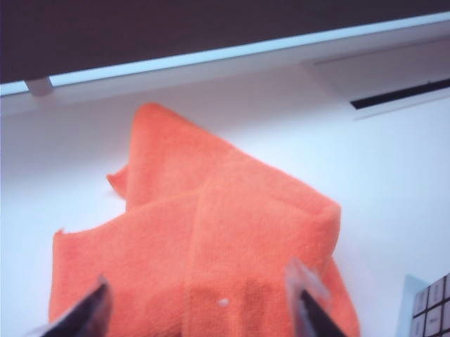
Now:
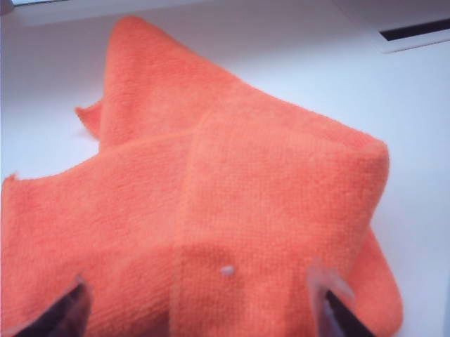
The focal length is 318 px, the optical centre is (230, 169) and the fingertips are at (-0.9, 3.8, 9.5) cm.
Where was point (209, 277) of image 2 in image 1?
[210, 307]
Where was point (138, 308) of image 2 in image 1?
[159, 330]
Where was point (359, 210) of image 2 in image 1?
[316, 258]
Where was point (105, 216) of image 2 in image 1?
[131, 261]
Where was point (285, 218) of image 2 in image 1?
[264, 264]
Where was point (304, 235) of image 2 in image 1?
[277, 276]
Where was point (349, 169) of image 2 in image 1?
[307, 229]
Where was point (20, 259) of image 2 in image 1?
[70, 295]
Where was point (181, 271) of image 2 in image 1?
[189, 303]
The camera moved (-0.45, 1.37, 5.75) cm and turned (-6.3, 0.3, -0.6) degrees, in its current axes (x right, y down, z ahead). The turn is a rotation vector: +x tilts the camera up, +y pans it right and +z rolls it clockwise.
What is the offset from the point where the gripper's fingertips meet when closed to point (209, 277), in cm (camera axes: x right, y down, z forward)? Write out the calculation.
In image 1: (210, 307)
Lens distortion: small
With the camera's turn undone = (210, 307) rotated by (6.3, -0.3, 0.6) degrees = (208, 267)
Disparity in y = 267 − 277 = -10 px
Pixels from centre = 267 − 169 = 98 px
Depth = (focal length × move down − pixels from centre × move ahead) / disparity = (318 × 1.37 − 98 × 5.75) / (-10) = (435.66 − 563.5) / (-10) = -127.84 / (-10) = 12.8 cm
Right of the camera = (x − centre x) × depth / focal length = (209 − 230) × 12.8 / 318 = -0.8 cm
Down from the camera = (y − centre y) × depth / focal length = (277 − 169) × 12.8 / 318 = 4.3 cm
From the fingertips = (right, down, depth) − fingertips = (-0.8, 4.3, 12.8) − (-0.9, 3.8, 9.5) = (0.1, 0.5, 3.3) cm
If I closed now, would that point be between the fingertips? no
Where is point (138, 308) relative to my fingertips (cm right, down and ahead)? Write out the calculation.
In image 1: (159, 330)
Lens distortion: small
With the camera's turn undone = (159, 330) rotated by (6.3, -0.3, 0.6) degrees = (159, 288)
Disparity in x = 159 − 138 = 21 px
Pixels from centre = 159 − 230 = -71 px
Depth = (focal length × move right − pixels from centre × move ahead) / disparity = (318 × (-0.45) − (-71) × 5.75) / 21 = (-143.1 − (-408.25)) / 21 = 265.15 / 21 = 12.6 cm
Right of the camera = (x − centre x) × depth / focal length = (138 − 230) × 12.6 / 318 = -3.6 cm
Down from the camera = (y − centre y) × depth / focal length = (308 − 169) × 12.6 / 318 = 5.5 cm
From the fingertips = (right, down, depth) − fingertips = (-3.6, 5.5, 12.6) − (-0.9, 3.8, 9.5) = (-2.7, 1.7, 3.1) cm
If I closed now, would that point be between the fingertips? no
